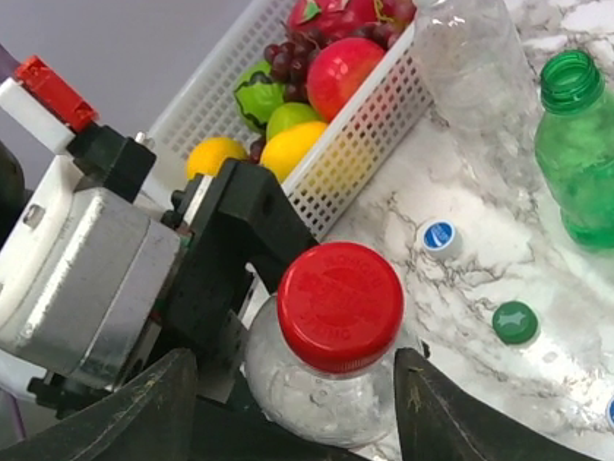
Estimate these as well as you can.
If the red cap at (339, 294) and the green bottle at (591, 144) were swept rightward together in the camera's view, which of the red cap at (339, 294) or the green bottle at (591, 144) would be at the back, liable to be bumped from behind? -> the red cap
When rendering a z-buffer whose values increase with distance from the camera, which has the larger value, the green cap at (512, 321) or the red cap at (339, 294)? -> the green cap
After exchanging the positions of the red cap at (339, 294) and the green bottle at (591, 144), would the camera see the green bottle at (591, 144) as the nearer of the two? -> yes
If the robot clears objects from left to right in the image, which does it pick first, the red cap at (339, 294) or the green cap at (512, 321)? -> the red cap
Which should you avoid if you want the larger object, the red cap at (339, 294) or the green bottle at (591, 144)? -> the red cap
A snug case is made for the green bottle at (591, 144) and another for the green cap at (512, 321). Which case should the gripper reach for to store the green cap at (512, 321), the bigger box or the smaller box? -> the smaller box
